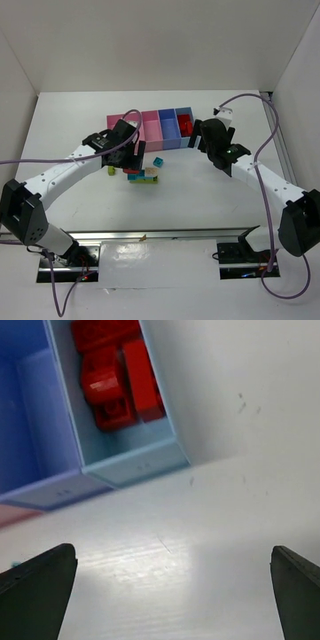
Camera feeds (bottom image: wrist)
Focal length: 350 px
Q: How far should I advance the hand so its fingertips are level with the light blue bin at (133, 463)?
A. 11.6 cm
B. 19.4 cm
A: A
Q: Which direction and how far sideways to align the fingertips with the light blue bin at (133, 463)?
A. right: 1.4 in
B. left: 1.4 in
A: B
